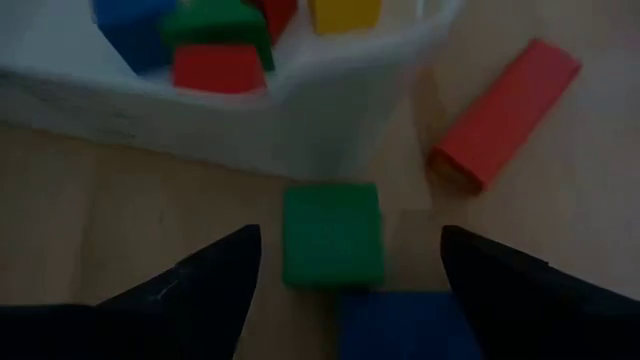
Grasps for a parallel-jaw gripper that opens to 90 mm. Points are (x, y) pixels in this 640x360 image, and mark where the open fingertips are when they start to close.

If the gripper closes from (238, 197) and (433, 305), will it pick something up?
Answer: No

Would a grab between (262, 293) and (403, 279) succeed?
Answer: Yes

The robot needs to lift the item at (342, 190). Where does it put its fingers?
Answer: [[236, 264], [423, 232]]

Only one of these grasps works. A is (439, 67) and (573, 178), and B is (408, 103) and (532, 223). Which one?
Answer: A

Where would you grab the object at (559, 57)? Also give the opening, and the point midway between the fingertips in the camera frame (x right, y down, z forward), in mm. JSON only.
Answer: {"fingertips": [[457, 89], [548, 152]], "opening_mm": 47, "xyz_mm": [79, -28, 144]}

